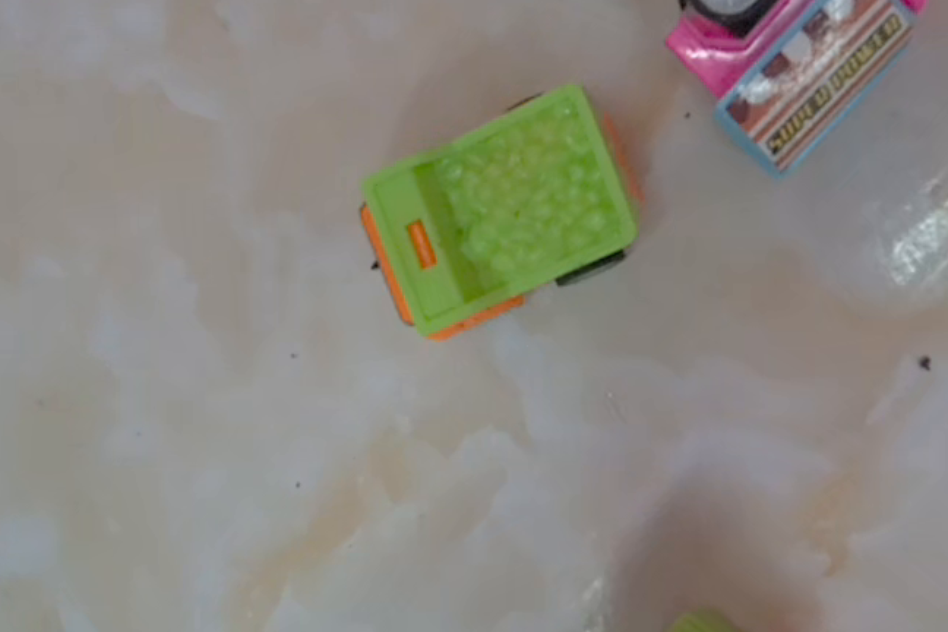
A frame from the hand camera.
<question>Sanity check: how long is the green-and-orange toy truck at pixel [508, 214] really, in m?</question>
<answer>0.041 m.</answer>
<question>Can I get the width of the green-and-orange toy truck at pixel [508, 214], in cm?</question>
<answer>2.5 cm.</answer>
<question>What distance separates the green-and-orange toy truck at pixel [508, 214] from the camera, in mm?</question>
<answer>151 mm.</answer>
